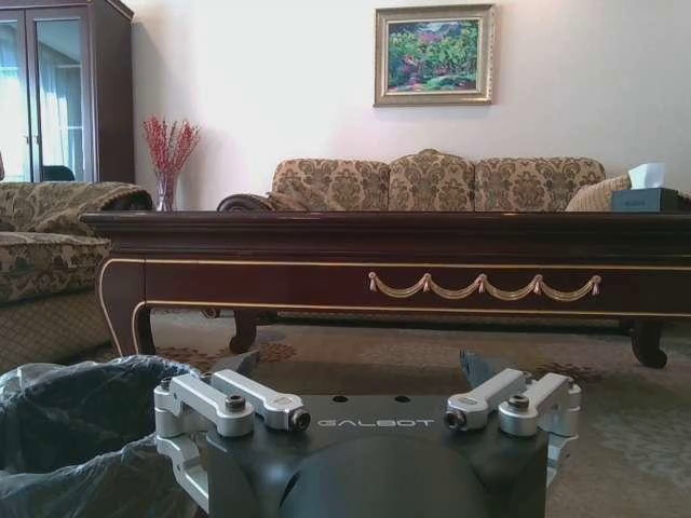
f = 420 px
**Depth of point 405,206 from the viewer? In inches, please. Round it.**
99

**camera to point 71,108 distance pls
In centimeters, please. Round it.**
278

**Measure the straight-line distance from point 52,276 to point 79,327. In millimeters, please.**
272

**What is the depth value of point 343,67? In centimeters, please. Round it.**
289

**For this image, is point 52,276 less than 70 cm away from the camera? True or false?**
False.

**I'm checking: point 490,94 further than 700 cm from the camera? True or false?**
False.

